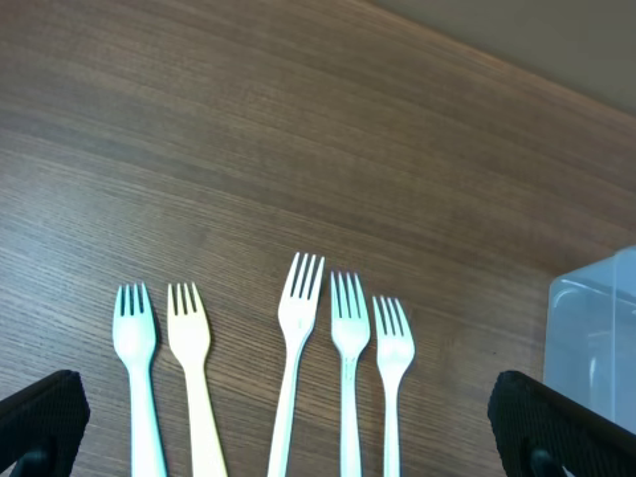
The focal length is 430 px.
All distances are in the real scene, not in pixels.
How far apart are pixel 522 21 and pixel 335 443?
406 millimetres

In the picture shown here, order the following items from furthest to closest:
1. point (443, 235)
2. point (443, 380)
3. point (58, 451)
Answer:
point (443, 235)
point (443, 380)
point (58, 451)

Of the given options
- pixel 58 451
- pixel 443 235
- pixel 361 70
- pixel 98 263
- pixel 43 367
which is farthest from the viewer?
pixel 361 70

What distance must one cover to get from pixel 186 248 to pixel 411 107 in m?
0.24

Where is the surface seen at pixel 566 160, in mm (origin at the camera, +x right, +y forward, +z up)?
(236, 423, 74)

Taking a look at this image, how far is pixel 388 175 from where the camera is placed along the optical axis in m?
0.37

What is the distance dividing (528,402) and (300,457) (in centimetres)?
22.8

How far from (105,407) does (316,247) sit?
0.583ft

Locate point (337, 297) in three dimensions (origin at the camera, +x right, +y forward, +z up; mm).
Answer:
(13, 315, -43)

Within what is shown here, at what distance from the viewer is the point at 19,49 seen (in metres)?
0.32

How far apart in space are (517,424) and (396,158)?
308 millimetres

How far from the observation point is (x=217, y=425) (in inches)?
10.63

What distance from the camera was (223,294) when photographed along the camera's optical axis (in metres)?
0.30

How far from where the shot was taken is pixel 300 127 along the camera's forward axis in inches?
14.23

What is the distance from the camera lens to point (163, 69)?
0.35 metres

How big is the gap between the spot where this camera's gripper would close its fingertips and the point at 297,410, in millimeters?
207

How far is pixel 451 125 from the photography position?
403 millimetres

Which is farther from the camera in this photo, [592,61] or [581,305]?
[592,61]

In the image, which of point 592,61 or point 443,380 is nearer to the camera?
point 443,380

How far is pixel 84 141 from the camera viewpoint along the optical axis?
1.018 feet

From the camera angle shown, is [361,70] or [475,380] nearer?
[475,380]

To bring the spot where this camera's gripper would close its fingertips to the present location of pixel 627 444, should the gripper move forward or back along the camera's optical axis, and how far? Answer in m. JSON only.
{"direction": "back", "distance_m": 0.030}

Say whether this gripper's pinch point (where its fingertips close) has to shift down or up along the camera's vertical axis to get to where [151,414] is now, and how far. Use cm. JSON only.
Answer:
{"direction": "down", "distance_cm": 7.5}

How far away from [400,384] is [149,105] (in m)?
0.29

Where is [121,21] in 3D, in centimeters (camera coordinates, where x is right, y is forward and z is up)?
(-16.8, 35.4, 18.4)

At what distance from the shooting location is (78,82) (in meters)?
0.33

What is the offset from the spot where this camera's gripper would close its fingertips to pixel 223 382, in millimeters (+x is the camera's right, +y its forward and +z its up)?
(-56, 185, -61)
